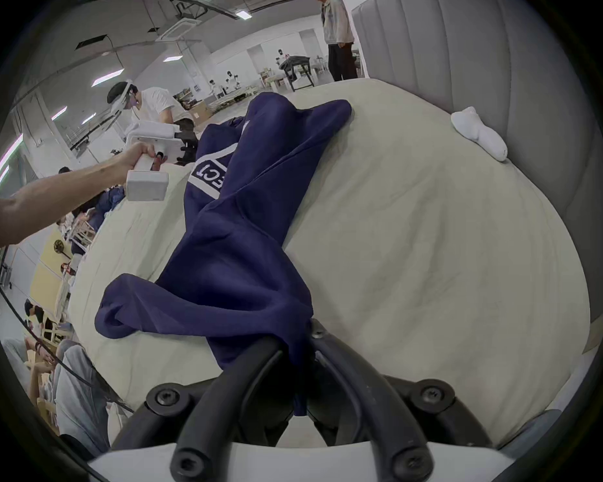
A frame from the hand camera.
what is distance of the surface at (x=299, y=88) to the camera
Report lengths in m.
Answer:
2.165 metres
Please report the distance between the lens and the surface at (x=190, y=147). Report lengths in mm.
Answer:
342 millimetres
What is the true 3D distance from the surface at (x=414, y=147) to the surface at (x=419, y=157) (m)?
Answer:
0.026 metres
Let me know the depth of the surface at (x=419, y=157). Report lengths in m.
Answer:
0.199 metres
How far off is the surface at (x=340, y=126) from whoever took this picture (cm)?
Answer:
29.9 centimetres
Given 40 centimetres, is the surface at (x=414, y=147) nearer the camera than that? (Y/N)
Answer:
Y
